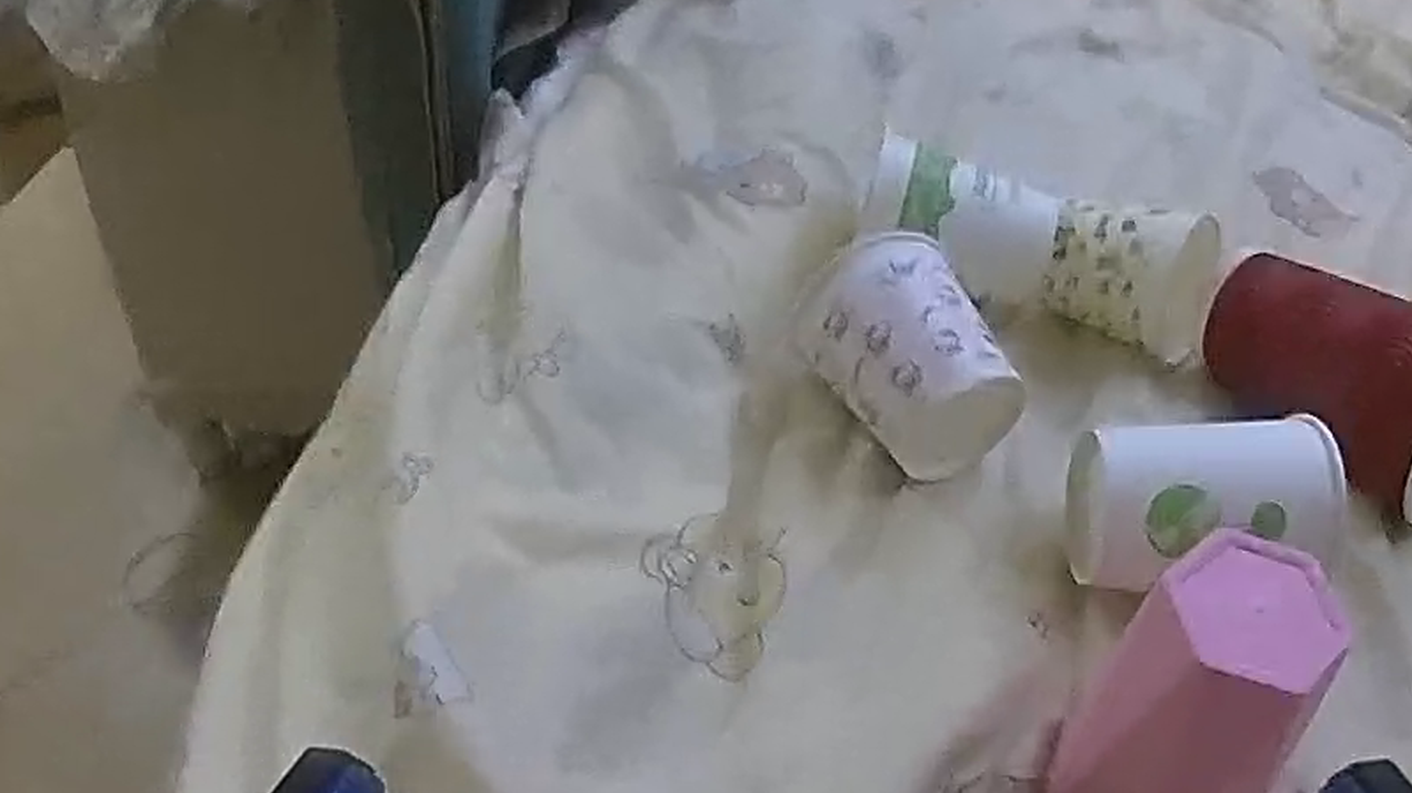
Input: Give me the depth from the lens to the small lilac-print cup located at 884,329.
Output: ~37.9 centimetres.
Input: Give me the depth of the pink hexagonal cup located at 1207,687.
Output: ~24.5 centimetres.
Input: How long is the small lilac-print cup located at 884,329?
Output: ~8.8 centimetres.
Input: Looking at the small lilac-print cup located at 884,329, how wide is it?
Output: ~5.8 centimetres.
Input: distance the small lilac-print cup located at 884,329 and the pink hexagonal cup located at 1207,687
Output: ~18.2 centimetres.
